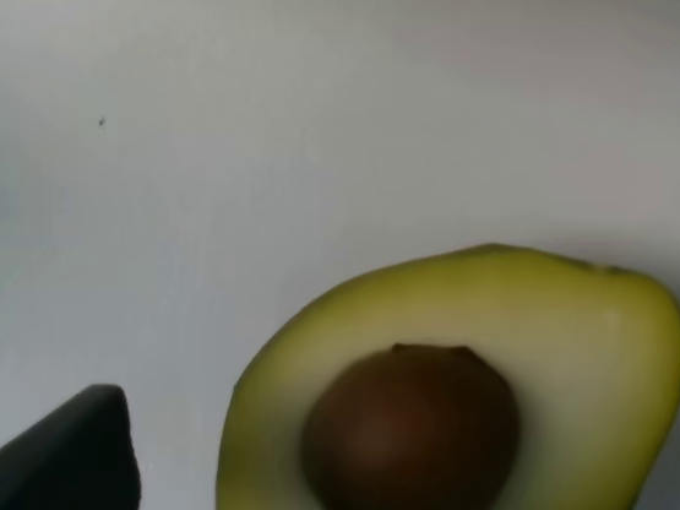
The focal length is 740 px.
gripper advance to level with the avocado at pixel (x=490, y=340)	0.015 metres
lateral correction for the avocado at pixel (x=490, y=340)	Right 0.013 metres
